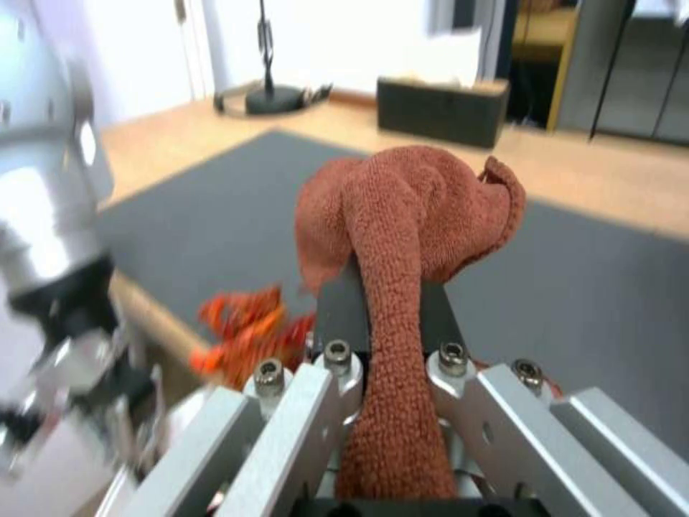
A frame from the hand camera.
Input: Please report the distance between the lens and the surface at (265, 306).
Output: approx. 32.6 centimeters
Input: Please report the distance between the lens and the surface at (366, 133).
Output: approx. 70.8 centimeters
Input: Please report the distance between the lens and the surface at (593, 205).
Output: approx. 48.6 centimeters
